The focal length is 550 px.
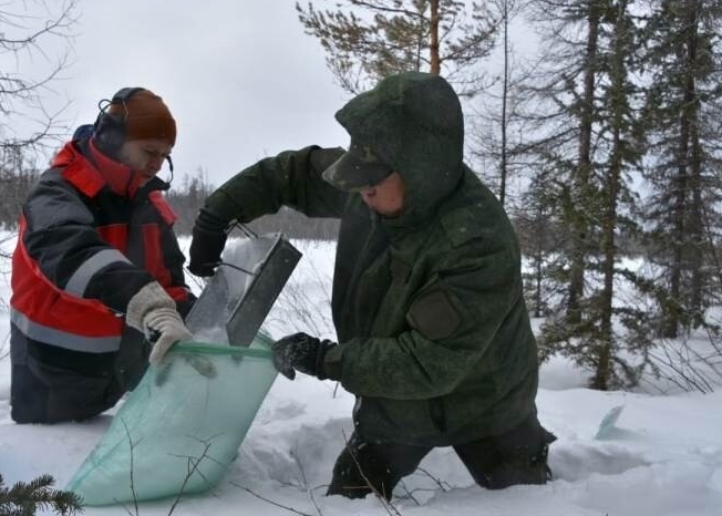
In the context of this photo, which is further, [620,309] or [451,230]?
[620,309]

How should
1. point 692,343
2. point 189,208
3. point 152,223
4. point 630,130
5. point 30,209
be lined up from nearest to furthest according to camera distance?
point 30,209
point 152,223
point 630,130
point 692,343
point 189,208

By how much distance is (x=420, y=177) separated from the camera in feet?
6.05

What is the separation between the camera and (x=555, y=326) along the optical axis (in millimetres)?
6939

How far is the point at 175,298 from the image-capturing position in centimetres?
281

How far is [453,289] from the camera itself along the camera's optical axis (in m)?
1.79

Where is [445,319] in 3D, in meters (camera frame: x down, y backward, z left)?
(0.20, -1.77, -0.28)

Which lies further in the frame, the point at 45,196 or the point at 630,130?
the point at 630,130

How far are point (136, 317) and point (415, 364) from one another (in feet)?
3.01

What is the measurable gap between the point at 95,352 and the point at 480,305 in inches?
70.5

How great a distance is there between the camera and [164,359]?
1680 millimetres

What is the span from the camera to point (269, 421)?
3.17 m

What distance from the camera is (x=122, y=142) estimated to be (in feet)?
8.17

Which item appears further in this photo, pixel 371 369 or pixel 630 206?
pixel 630 206

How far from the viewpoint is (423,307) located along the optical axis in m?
1.80

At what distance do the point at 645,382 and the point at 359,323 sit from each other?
7.12 m

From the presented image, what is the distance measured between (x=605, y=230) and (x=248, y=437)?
5.43 metres

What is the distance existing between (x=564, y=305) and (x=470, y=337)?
7.48 m

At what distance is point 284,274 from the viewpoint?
2282 millimetres

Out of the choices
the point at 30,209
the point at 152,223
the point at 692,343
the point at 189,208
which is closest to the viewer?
the point at 30,209

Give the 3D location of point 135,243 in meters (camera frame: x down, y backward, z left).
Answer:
(-0.07, -2.67, 1.10)

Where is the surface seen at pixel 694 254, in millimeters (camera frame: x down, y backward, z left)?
(-74, -10311, -6345)

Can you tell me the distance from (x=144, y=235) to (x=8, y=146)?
11.5ft
